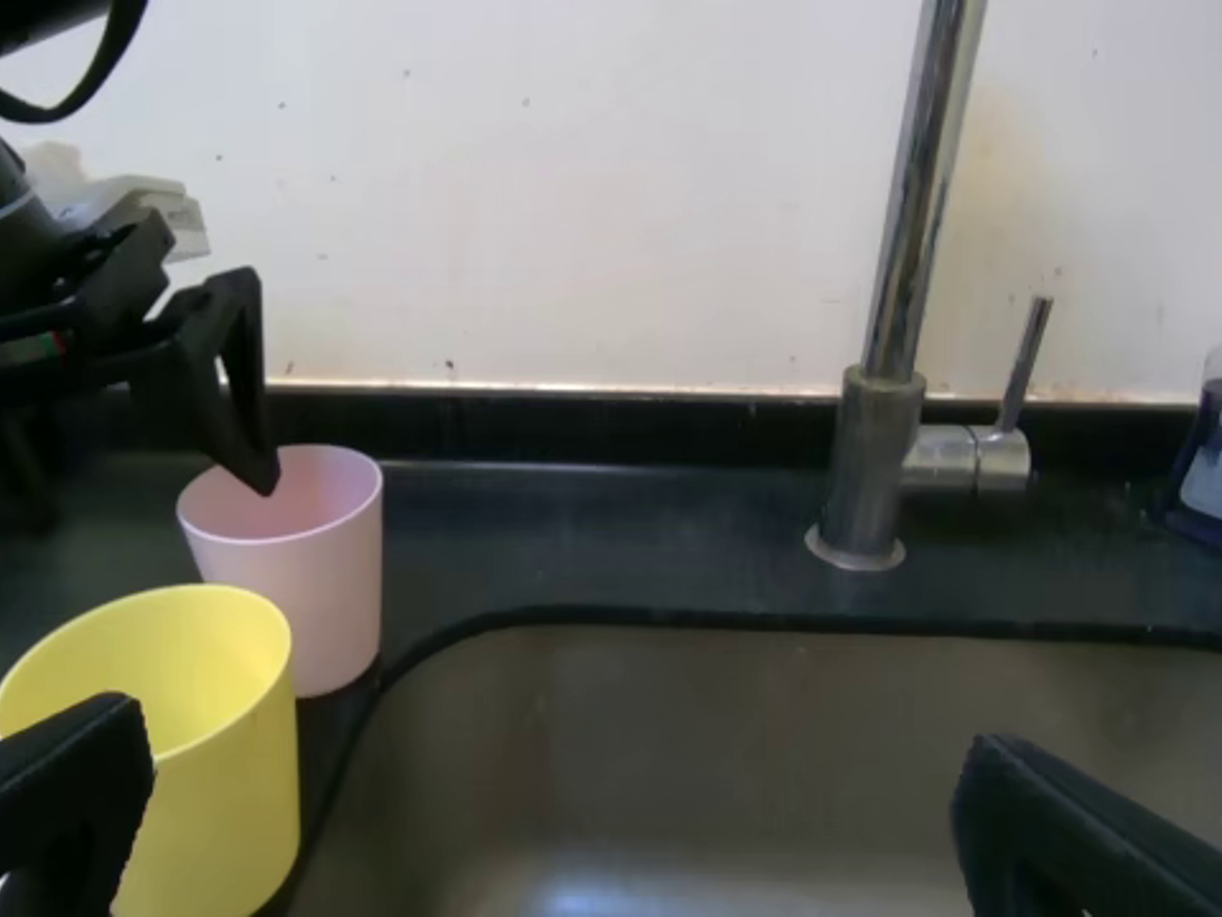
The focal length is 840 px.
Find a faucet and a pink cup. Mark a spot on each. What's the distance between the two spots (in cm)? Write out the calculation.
Faucet: pixel (897, 457), depth ≈ 42.6 cm
Pink cup: pixel (286, 546), depth ≈ 30.6 cm
Gap in the image plane ≈ 27.7 cm
Depth gap = 42.6 - 30.6 = 12.0 cm
Distance = √(gap in the image plane² + depth gap²) = √(27.7² + 12.0²) = 30.2 cm
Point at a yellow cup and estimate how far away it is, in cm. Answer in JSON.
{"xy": [184, 645], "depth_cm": 27.8}
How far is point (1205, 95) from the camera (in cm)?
45.4
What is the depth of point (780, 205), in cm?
48.5
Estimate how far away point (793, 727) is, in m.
0.396
